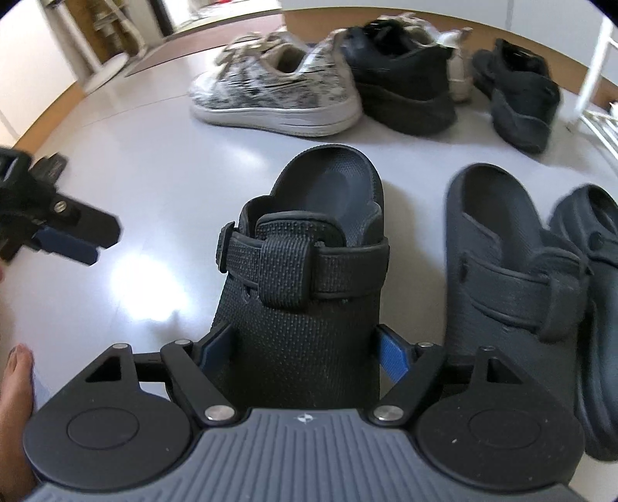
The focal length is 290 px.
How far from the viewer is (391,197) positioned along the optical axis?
25.9cm

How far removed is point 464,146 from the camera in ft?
0.932

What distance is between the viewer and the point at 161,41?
2.885ft

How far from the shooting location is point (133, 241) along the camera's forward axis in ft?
0.929

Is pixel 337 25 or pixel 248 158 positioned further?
pixel 337 25

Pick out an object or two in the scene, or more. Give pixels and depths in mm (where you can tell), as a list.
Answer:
- dark rubber clog (591,239)
- patterned white sneaker (278,93): 276 mm
- black strap clog (309,270): 114 mm
- black sneaker (402,85): 261 mm

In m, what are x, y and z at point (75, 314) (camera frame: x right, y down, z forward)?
(-0.268, 0.060, 0.249)

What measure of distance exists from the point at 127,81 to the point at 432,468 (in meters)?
1.079

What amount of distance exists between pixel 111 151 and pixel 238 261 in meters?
0.474

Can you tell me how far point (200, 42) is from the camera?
0.702 metres

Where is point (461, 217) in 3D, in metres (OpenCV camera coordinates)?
(0.106, -0.031, 0.175)

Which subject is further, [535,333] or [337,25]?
[337,25]

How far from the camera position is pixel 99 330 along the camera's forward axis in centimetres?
23.5

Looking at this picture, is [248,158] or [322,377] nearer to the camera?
[322,377]

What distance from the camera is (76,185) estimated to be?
0.386 metres

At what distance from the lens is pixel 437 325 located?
0.638 feet

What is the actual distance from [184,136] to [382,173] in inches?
11.63

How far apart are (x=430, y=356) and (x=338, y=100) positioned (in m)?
0.281
